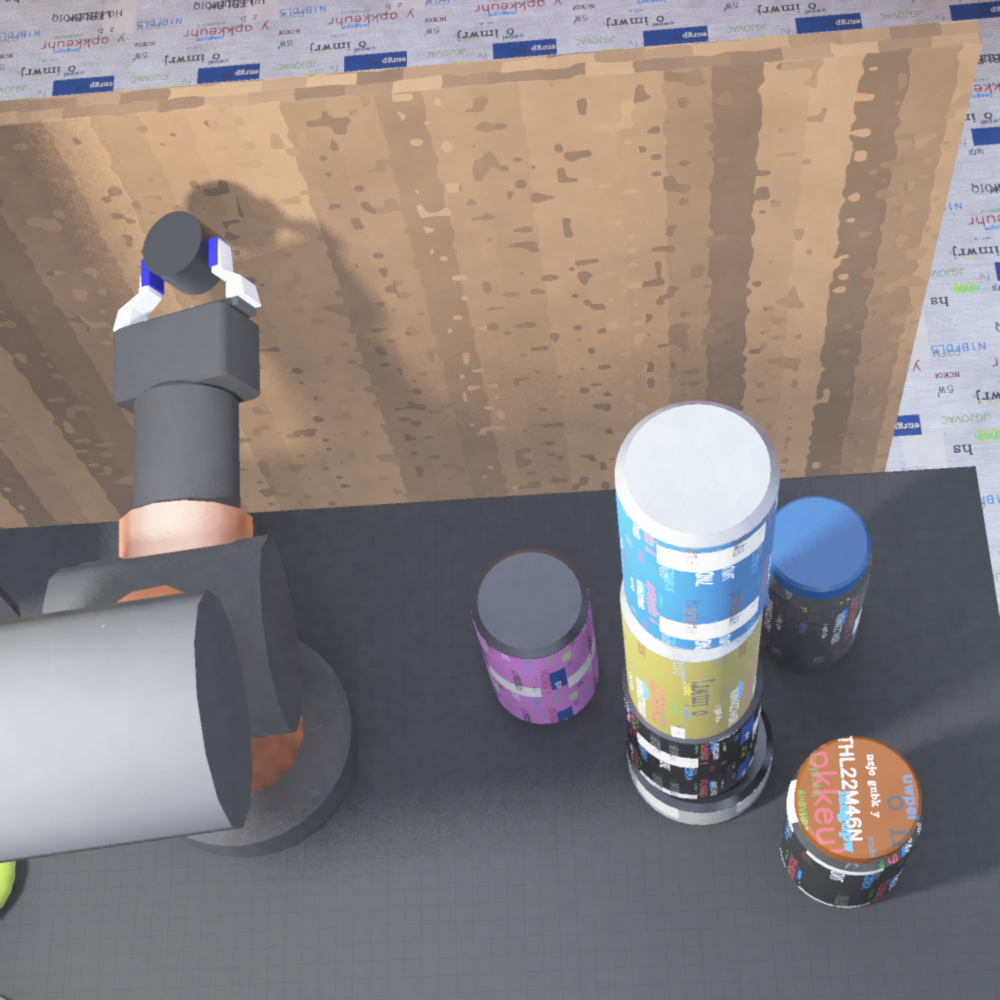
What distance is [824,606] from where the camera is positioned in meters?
0.97

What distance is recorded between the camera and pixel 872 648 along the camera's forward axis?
3.502ft

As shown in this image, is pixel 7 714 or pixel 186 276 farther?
pixel 186 276

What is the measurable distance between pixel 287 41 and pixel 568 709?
1.28 metres

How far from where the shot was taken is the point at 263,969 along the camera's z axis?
1.02 meters

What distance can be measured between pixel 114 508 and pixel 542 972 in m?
0.77

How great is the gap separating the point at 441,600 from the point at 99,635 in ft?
1.34

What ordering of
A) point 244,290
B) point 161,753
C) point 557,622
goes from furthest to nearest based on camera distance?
point 244,290
point 557,622
point 161,753

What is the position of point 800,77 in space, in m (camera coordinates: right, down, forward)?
(0.187, -0.262, 1.087)

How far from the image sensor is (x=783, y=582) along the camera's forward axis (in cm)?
96.3

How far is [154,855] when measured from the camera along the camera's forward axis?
1054mm

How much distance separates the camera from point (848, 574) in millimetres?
955

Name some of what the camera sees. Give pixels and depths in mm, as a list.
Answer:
- jar (815, 583): 955 mm
- can (536, 635): 961 mm

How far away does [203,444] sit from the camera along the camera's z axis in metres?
1.03

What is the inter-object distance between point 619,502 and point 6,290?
2.373 ft

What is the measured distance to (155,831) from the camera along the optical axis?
72.4 cm

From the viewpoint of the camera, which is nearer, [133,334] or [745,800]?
[745,800]

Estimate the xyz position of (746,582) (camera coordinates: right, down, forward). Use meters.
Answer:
(0.104, 0.035, 0.736)
